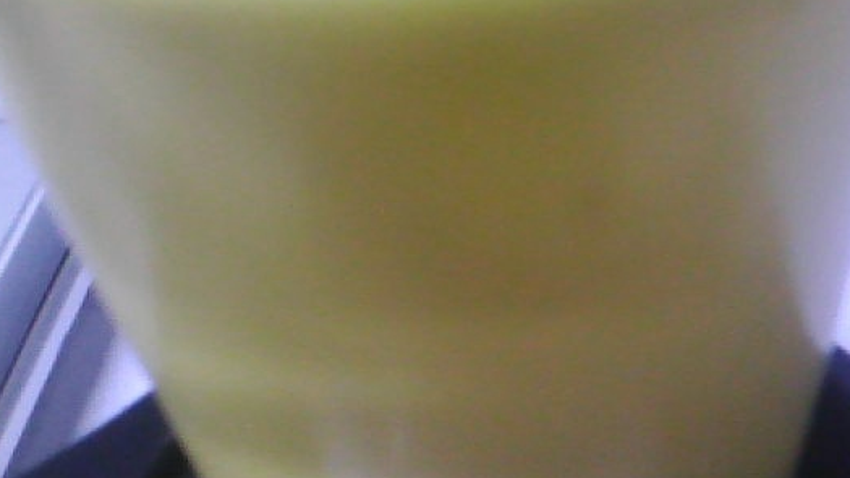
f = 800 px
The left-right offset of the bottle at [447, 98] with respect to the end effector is 0.7 cm to the left.
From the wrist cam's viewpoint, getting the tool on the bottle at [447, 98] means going up.
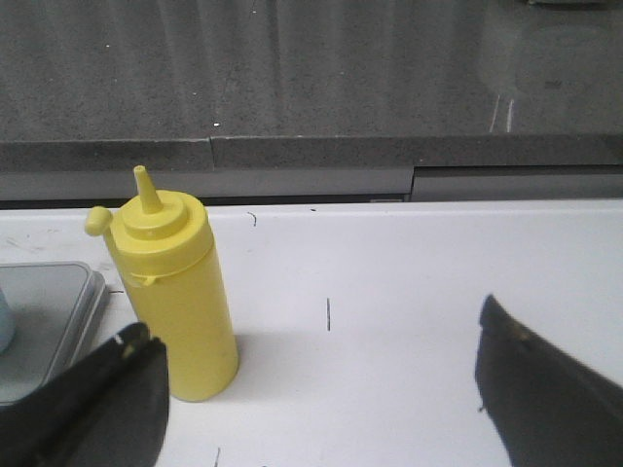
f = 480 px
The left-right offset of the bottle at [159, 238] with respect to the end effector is 9.1 cm to the left.
